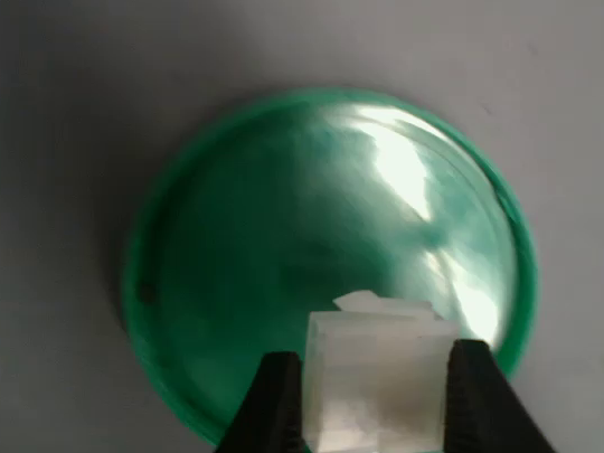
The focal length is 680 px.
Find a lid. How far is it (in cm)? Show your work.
Pixel: (262, 235)
Edge pixels: (122, 298), (518, 206)
Apparent size = √((518 - 122)² + (298 - 206)²) = 407 px
Real size ≈ 8.8 cm
Distance = focal length · real size / apparent size = 680 · 8.8 / 407 = 14.7 cm
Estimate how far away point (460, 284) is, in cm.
15.3
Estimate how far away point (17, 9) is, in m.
0.131
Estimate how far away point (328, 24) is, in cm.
13.7
